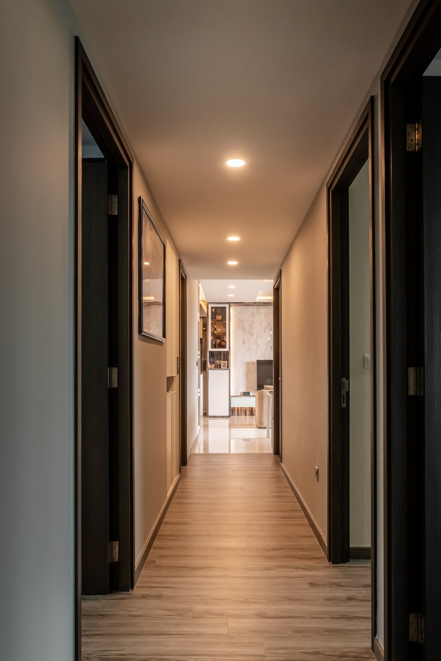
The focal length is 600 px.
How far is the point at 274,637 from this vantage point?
2458mm

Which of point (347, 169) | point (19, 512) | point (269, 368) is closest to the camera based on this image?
point (19, 512)

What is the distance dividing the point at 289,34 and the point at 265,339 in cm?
1211

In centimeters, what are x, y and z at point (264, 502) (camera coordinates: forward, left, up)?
(506, -38, -147)

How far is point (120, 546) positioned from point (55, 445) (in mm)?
1473

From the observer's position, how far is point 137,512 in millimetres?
3309

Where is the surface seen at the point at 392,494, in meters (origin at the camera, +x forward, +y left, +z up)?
(2.14, -0.62, -0.60)

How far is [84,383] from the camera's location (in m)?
3.03

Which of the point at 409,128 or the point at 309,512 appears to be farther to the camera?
the point at 309,512

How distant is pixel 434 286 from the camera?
2.11 metres

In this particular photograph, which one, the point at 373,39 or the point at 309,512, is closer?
the point at 373,39

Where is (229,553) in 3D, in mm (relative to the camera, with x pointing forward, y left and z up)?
(3629, -55, -1375)

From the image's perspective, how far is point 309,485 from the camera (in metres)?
4.44

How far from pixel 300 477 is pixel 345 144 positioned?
292 cm

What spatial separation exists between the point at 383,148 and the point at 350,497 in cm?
216

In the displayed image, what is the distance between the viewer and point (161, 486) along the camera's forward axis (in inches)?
178

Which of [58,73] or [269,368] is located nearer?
[58,73]

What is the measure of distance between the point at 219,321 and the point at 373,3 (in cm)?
1228

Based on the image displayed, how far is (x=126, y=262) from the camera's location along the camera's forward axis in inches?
122

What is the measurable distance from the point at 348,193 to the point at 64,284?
2288 mm

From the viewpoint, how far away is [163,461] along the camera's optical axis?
4.60 m

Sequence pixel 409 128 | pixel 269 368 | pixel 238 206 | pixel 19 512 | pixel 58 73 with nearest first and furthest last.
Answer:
1. pixel 19 512
2. pixel 58 73
3. pixel 409 128
4. pixel 238 206
5. pixel 269 368

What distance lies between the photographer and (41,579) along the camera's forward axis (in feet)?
5.19
